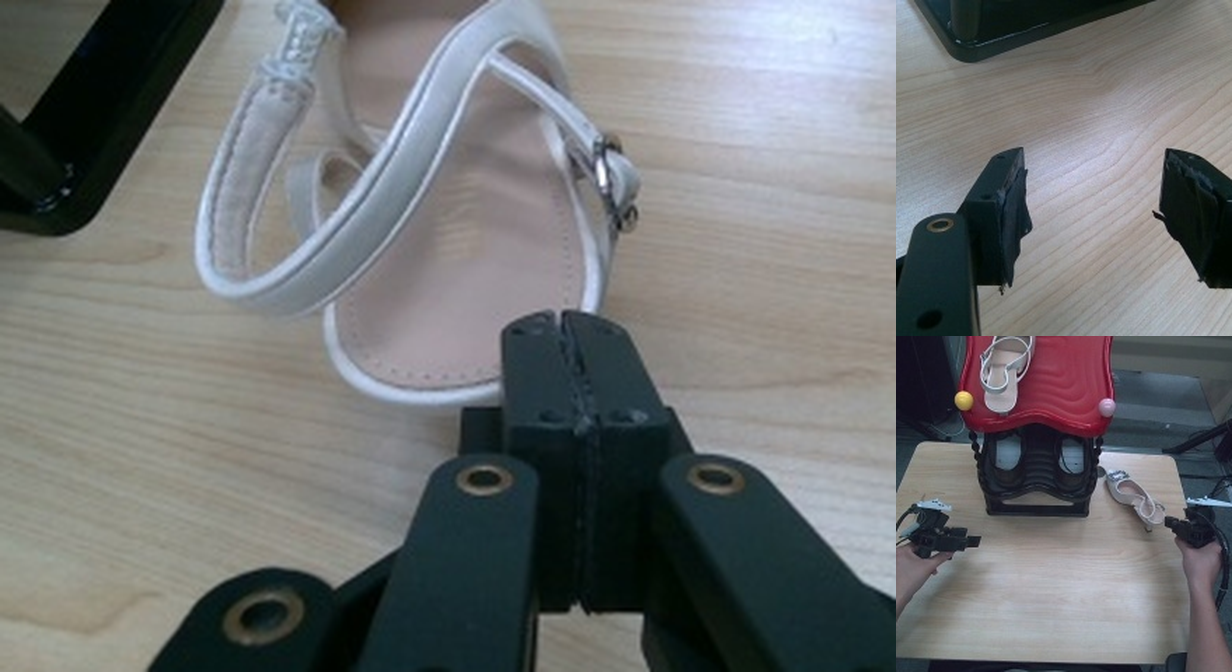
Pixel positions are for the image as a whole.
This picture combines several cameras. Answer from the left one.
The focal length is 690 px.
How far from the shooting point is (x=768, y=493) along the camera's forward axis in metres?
0.069

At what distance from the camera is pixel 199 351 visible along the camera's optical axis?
20.9 centimetres

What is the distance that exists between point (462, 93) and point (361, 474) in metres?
0.098

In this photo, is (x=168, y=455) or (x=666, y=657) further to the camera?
(x=168, y=455)

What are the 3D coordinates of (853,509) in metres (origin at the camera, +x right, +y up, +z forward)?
(0.093, -0.040, 0.149)

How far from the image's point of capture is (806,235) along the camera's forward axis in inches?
7.23

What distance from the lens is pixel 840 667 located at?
1.84 inches

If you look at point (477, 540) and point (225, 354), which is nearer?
point (477, 540)

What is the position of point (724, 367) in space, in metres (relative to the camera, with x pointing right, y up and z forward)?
(0.071, -0.008, 0.171)

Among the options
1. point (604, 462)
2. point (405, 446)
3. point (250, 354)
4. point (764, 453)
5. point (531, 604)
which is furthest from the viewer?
point (250, 354)

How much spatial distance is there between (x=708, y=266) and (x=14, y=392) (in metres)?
0.208

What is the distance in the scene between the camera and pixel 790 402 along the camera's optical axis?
0.164m

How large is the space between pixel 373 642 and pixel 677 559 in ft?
0.108

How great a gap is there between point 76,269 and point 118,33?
0.100 metres

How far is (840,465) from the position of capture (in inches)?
6.07

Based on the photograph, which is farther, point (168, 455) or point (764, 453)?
point (168, 455)

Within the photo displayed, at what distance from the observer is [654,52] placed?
0.744ft

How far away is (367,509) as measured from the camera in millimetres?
175

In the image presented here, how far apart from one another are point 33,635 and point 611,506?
0.166 metres

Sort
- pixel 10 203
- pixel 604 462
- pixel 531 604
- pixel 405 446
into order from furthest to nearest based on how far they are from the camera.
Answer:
pixel 10 203 > pixel 405 446 > pixel 604 462 > pixel 531 604

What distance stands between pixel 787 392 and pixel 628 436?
107 mm

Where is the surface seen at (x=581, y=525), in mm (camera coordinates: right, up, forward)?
(16, -23, 83)

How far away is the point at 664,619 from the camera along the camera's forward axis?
0.076 m
